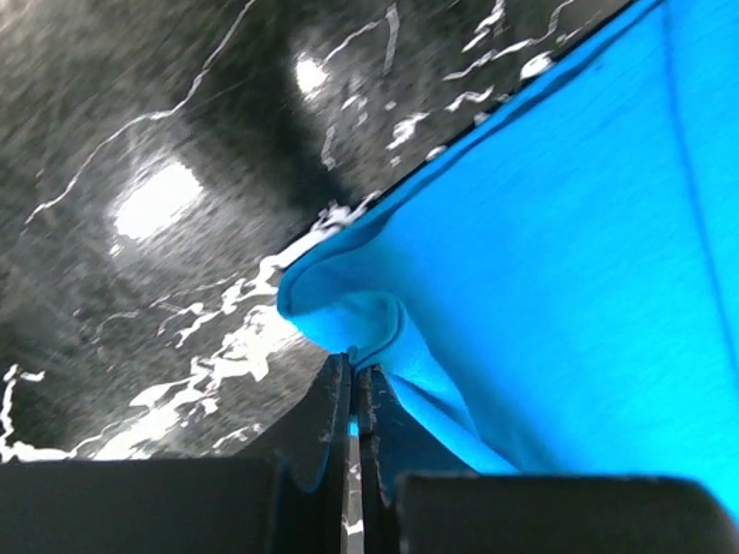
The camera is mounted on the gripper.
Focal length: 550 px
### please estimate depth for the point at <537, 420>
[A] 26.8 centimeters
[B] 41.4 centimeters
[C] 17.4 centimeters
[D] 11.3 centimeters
A

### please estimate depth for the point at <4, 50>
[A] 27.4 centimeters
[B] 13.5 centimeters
B

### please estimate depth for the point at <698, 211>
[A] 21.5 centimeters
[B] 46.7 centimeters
A

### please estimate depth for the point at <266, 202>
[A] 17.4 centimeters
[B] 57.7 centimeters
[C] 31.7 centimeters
A

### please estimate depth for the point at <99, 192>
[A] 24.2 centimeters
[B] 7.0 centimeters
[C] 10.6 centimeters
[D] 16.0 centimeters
D

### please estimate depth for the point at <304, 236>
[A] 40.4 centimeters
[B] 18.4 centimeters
B

